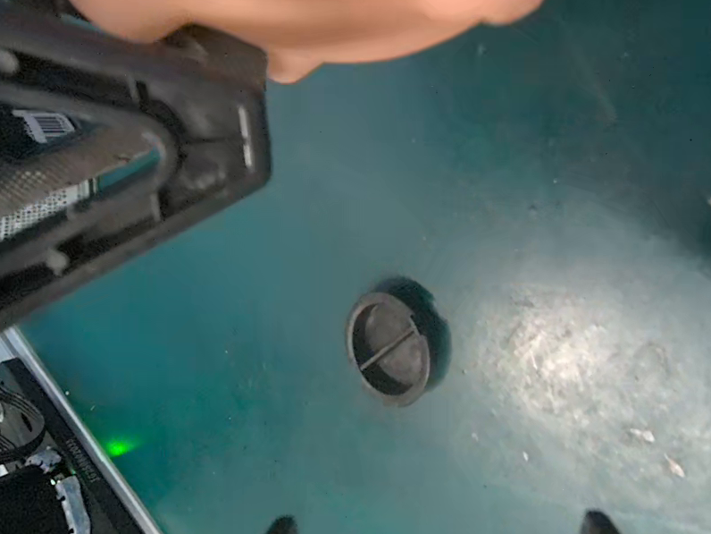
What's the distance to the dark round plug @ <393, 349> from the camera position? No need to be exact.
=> approximately 20 cm
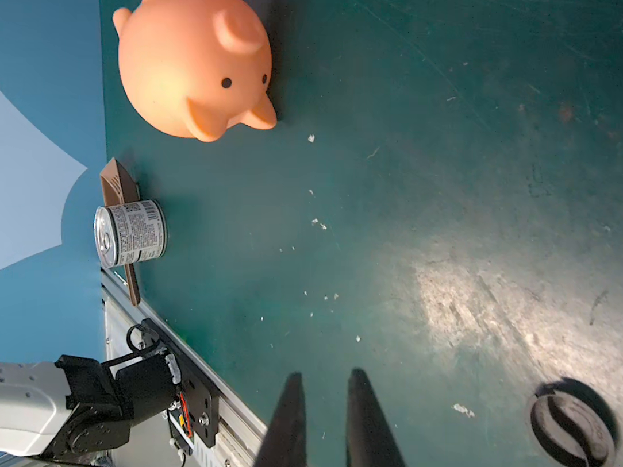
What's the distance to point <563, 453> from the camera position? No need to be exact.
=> approximately 20 cm
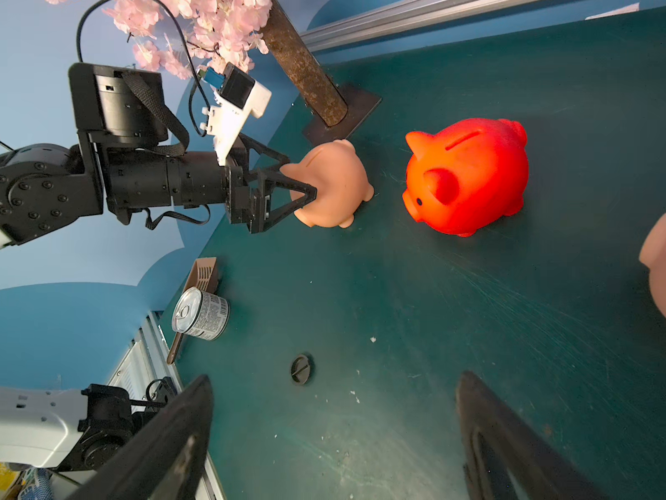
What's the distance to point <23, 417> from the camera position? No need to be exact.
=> approximately 31 cm
